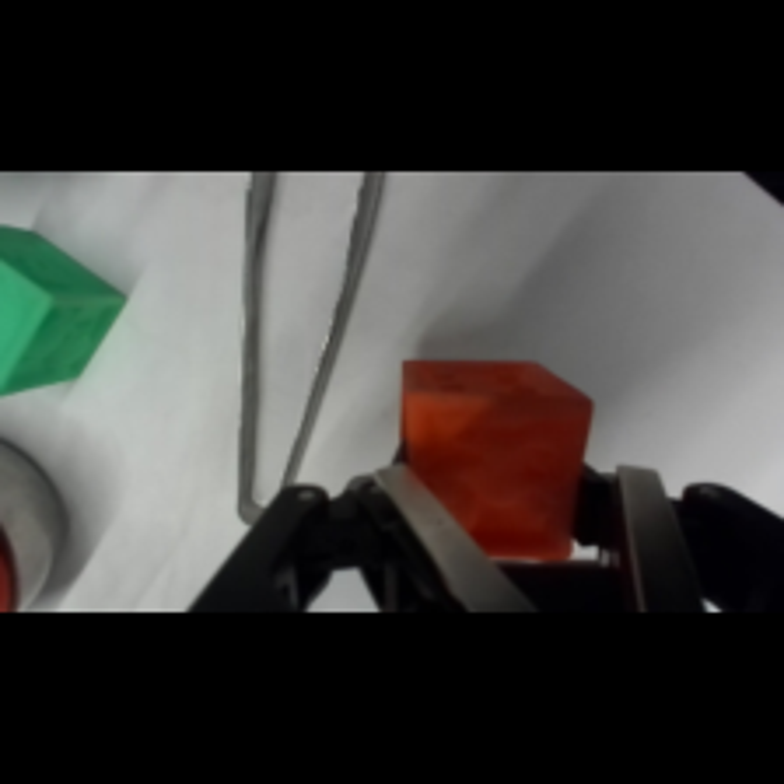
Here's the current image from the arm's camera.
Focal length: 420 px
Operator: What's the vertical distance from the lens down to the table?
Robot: Approximately 23.2 centimeters.
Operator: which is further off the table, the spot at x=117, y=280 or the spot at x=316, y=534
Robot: The spot at x=316, y=534.
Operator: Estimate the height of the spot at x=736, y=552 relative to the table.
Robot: Approximately 14.5 centimeters.
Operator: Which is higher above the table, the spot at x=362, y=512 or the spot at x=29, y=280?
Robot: The spot at x=362, y=512.
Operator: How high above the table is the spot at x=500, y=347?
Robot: Approximately 0.0 centimeters.
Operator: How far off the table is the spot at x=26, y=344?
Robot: Approximately 4.8 centimeters.
